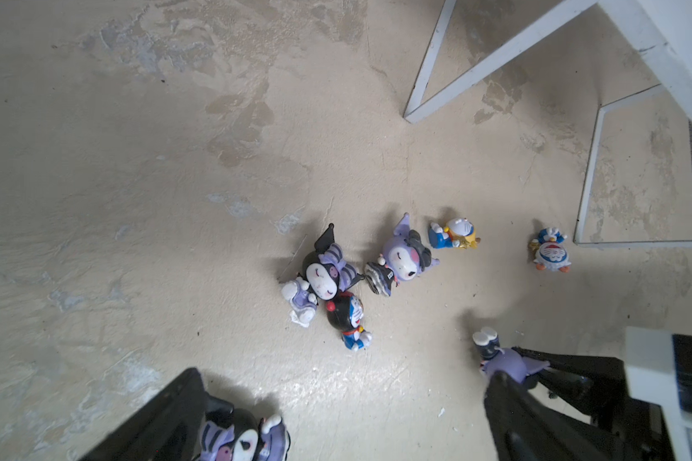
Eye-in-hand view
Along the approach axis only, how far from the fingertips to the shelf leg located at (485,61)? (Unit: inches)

about 5.8 in

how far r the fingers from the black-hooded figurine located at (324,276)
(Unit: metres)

about 0.109 m

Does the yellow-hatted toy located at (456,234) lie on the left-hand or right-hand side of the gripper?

right

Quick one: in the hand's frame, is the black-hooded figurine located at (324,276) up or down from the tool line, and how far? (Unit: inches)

1.2 in down

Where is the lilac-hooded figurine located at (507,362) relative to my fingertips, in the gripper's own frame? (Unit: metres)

0.142 m to the right / 0.124 m down / 0.109 m forward

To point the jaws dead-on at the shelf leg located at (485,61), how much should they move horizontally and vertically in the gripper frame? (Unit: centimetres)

9.2 cm to the right / 9.7 cm up

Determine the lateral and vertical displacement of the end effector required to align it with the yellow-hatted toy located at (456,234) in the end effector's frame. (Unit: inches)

4.0 in to the right / 1.4 in down

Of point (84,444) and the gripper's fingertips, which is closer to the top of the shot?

the gripper's fingertips

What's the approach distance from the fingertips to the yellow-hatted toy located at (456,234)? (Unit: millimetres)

about 169 mm

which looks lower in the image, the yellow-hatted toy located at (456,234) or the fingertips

the fingertips

